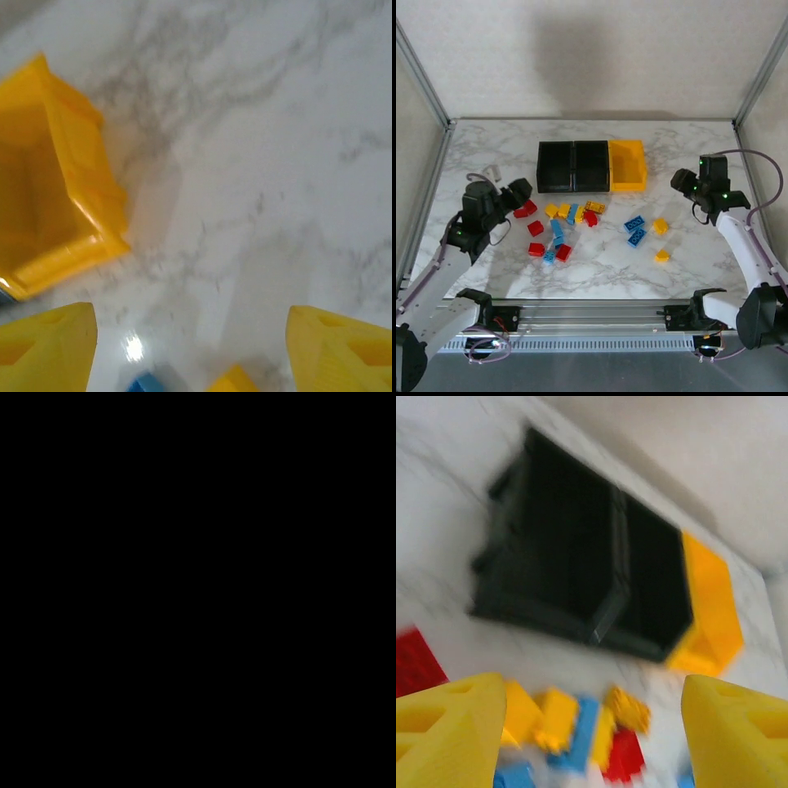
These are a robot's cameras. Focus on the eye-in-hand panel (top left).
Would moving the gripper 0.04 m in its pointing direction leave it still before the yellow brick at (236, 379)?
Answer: yes
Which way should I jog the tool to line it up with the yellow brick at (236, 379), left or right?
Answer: right
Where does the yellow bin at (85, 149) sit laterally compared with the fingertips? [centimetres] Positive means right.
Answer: -9.1
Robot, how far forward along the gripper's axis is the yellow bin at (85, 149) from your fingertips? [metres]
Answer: 0.199
